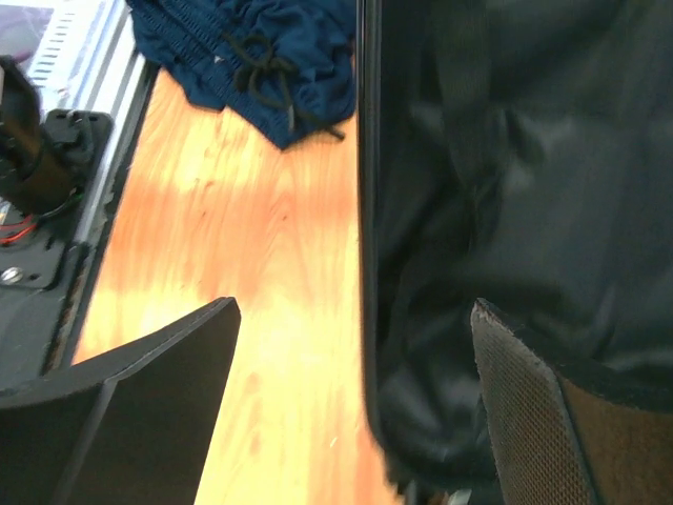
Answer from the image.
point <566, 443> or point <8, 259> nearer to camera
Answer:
point <566, 443>
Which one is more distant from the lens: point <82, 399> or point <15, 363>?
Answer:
point <15, 363>
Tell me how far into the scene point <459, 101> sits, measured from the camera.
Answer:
9.9 inches
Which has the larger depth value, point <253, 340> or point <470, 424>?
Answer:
point <253, 340>
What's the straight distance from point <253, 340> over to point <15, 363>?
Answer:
8.3 inches
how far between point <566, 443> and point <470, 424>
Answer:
7.9 inches
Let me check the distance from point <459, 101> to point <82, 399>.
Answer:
9.3 inches
